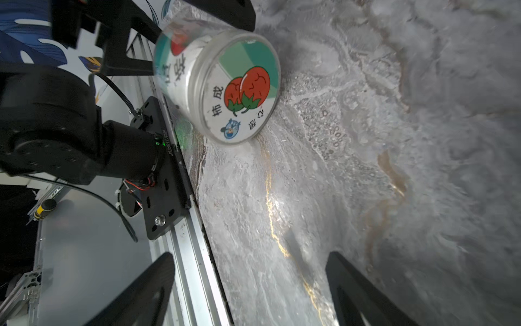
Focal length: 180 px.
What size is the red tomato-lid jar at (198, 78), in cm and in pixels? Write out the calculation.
Real span ≈ 10.1 cm
Endpoints: (153, 66), (276, 99)
Span in the image = √((276 - 153)² + (99 - 66)²) = 127 px
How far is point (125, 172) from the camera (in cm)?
20.9
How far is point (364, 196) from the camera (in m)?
0.12
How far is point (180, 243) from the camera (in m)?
0.21
